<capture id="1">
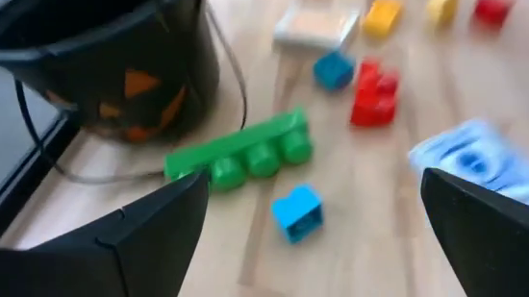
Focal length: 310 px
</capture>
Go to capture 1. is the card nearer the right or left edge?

right

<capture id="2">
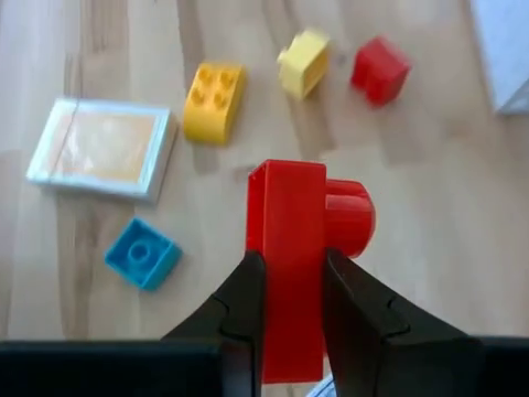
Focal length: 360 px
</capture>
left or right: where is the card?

left

